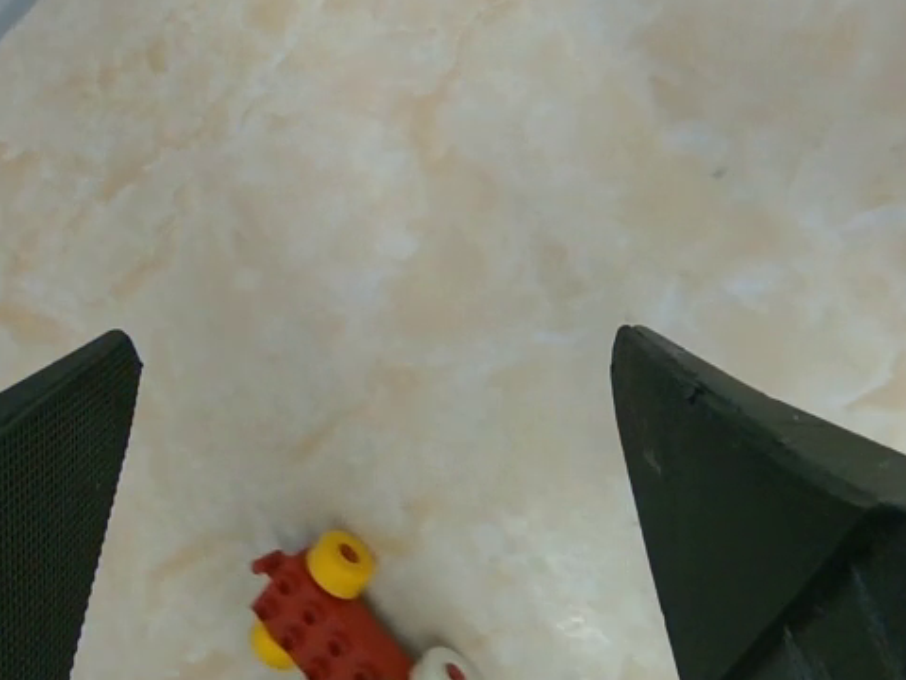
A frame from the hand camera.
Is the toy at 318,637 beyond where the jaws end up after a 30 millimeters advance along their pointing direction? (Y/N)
N
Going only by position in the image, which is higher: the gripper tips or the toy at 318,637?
The gripper tips
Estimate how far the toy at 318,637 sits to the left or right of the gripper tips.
Left: 0.9 inches
